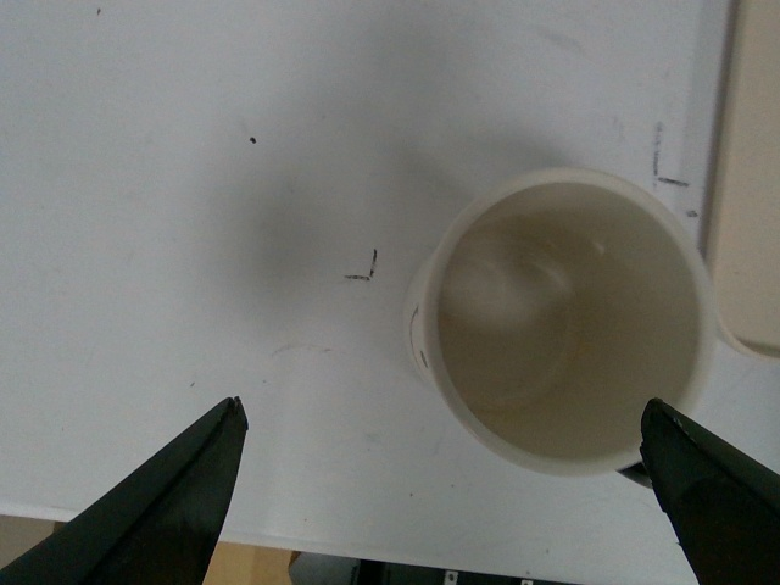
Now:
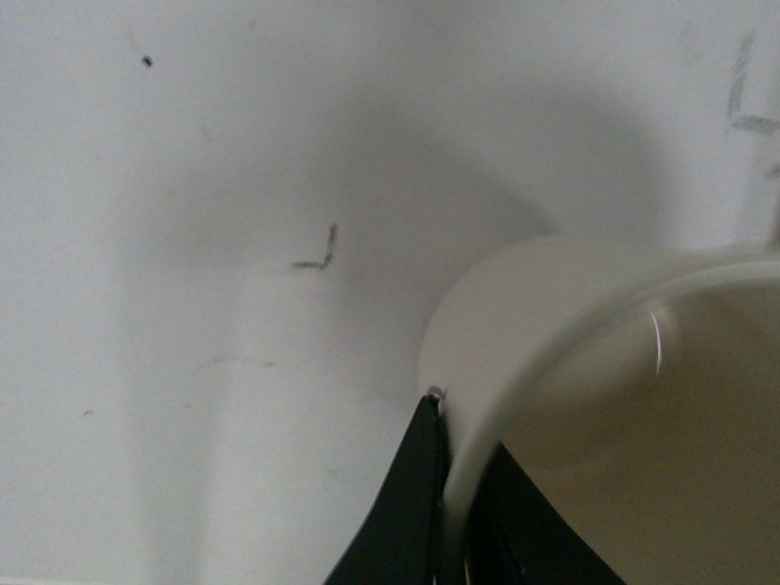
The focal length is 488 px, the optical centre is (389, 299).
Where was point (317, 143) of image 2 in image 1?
[364, 194]
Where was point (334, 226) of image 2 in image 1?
[376, 249]
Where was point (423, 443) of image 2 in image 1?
on the gripper
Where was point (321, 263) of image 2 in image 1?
[366, 276]
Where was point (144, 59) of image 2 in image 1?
[251, 139]
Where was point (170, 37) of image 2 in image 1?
[268, 125]
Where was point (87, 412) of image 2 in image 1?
[190, 384]
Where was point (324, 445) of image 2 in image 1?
[366, 414]
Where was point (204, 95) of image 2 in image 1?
[288, 162]
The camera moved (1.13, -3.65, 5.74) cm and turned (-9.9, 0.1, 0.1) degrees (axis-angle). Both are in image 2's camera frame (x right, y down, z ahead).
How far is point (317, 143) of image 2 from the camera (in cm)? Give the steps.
In image 1: (364, 194)
Lens distortion: small
Corrected for the turn = (364, 194) rotated by (9.9, -0.1, -0.1) degrees = (361, 101)
Parallax in x = 361 - 317 = 44 px
Pixels from centre = 361 - 389 = -28 px
Depth = (focal length × move right - pixels from centre × move ahead) / parallax = (488 × 1.13 - (-28) × 5.74) / 44 = (551.44 - (-160.72)) / 44 = 712.16 / 44 = 16.2 cm
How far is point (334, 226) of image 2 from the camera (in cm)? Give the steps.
In image 1: (376, 249)
Lens distortion: small
Corrected for the turn = (376, 249) rotated by (9.9, -0.1, -0.1) degrees = (375, 161)
Parallax in y = 161 - 226 = -65 px
Pixels from centre = 161 - 299 = -138 px
Depth = (focal length × move down - pixels from centre × move ahead) / parallax = (488 × (-3.65) - (-138) × 5.74) / (-65) = (-1781.2 - (-792.12)) / (-65) = -989.08 / (-65) = 15.2 cm
